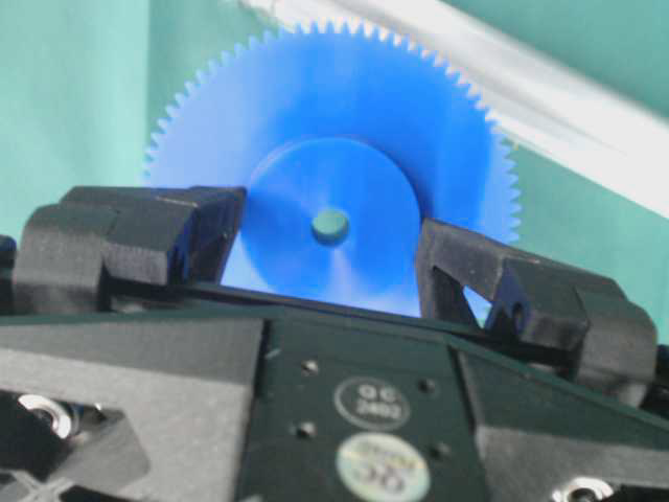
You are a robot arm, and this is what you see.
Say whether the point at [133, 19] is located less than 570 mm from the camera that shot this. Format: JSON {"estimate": true}
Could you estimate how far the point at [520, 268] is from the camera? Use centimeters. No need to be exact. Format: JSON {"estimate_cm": 14}
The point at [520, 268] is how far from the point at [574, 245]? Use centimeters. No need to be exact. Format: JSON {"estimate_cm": 15}
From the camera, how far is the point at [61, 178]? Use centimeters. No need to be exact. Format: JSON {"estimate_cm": 27}
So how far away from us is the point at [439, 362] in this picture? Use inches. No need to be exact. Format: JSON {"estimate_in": 4}
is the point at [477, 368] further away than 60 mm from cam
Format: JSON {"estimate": true}
